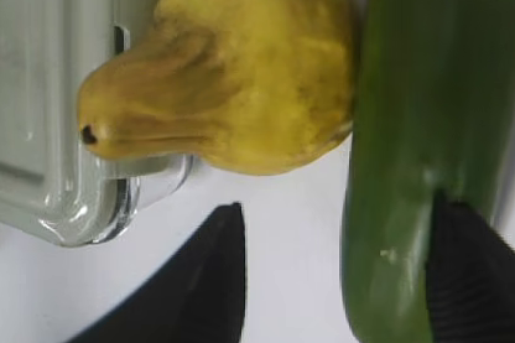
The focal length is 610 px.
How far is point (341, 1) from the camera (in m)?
0.18
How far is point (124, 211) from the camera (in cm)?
21.1
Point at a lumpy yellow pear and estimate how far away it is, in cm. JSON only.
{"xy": [238, 76], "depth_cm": 16.2}
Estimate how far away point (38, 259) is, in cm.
32.7
